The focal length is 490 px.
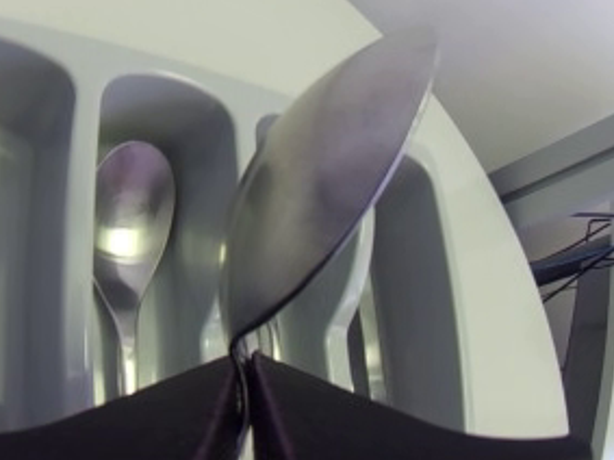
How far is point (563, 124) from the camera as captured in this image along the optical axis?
792 mm

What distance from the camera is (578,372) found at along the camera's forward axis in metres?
0.718

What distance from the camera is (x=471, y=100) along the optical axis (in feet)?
2.339

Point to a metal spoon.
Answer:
[320,155]

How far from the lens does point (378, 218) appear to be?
29.2 cm

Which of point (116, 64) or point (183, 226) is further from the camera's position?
point (183, 226)

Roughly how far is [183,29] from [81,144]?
0.508ft

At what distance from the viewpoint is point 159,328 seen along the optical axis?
198mm

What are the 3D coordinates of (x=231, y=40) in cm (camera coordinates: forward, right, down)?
(29.0, -4.5, -11.9)

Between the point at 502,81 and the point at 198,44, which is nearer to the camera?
the point at 198,44

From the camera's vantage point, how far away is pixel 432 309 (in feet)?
0.856

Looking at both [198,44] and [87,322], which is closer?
[87,322]

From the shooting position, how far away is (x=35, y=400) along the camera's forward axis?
14.0 centimetres

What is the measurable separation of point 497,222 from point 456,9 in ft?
0.868

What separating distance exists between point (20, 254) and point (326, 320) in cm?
13.8

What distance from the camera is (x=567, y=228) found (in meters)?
0.958

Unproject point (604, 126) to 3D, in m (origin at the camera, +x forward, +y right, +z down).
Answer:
(0.404, 0.287, -0.097)

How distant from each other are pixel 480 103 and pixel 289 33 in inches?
19.10
